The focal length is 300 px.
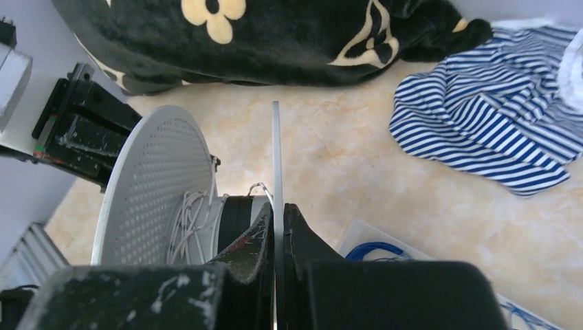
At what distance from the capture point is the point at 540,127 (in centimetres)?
33.8

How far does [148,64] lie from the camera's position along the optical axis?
52.6 cm

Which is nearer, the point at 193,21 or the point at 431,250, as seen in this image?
the point at 431,250

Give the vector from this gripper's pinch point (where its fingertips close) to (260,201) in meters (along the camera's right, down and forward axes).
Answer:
(-0.015, 0.000, 0.030)

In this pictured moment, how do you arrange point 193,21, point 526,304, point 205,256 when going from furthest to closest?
point 193,21 → point 526,304 → point 205,256

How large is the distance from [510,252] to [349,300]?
0.412 meters

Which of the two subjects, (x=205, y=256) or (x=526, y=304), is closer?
(x=205, y=256)

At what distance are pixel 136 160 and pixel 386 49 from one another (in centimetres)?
38.7

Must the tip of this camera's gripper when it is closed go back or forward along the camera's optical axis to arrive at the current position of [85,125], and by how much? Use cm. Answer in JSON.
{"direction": "forward", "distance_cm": 6.2}

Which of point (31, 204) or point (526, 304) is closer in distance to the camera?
point (526, 304)

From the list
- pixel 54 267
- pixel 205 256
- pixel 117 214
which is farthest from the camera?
pixel 54 267

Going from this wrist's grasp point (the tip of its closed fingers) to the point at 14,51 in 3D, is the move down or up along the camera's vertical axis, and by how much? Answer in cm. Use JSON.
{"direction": "up", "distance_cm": 8.5}

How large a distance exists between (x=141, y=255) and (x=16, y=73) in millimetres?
132

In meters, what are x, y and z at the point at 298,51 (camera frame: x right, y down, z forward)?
(0.009, -0.165, 0.426)

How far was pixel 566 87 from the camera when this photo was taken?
0.358 meters

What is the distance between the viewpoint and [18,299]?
1.571 ft

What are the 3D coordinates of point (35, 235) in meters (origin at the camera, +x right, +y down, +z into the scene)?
(-0.618, 0.165, 0.709)

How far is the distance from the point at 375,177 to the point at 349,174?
3.9 cm

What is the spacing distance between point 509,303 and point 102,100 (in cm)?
45.0

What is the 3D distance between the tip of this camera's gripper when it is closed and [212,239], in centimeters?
4.9

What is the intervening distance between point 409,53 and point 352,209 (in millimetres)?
261

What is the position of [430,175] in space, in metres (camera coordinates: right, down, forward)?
(0.192, 0.012, 0.409)

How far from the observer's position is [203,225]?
0.173 meters

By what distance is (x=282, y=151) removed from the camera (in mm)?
516

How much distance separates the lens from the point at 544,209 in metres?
0.347

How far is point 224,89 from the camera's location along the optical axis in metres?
0.622

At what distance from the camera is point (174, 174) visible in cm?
17.2
